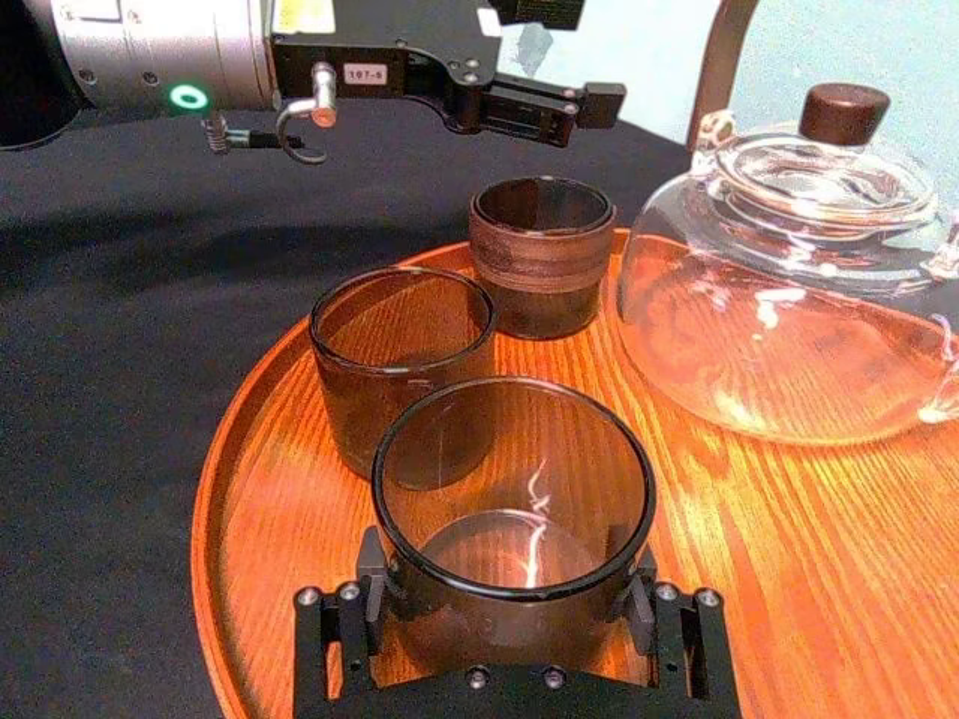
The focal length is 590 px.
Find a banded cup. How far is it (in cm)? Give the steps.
Pixel: (540, 255)
Edge pixels: (469, 248), (608, 266)
Size in the image = sqrt((608 - 469)**2 + (266 - 248)**2) = 140 px
Real size ~ 6.7 cm
Distance from the camera = focal length * real size / size in the image = 590 * 6.7 / 140 = 28.2 cm
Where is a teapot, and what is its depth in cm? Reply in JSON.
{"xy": [794, 286], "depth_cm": 20.5}
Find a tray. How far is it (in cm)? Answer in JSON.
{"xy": [839, 556], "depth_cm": 19.8}
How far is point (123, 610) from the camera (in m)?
0.19
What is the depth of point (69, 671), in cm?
17.5
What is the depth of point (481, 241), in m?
0.28
